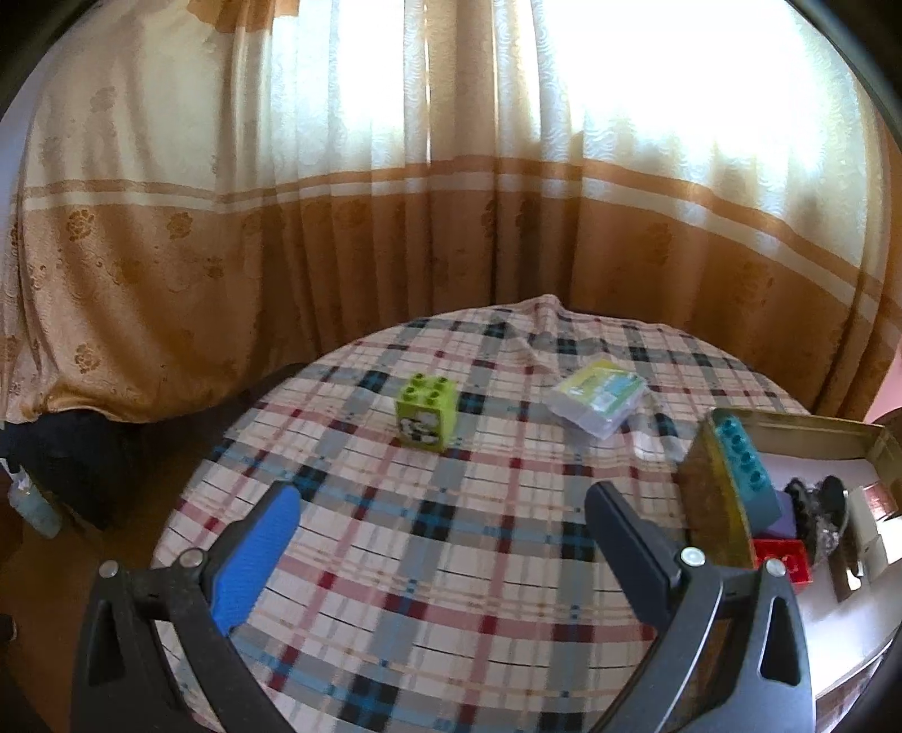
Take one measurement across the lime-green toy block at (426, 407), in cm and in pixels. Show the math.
Physical size ≈ 4.9 cm
Opposite edges: (420, 448), (432, 375)
Apparent size = sqrt((432 - 420)^2 + (448 - 375)^2) = 74 px
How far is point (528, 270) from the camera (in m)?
0.612
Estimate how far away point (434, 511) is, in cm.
18.8
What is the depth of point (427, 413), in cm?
20.9
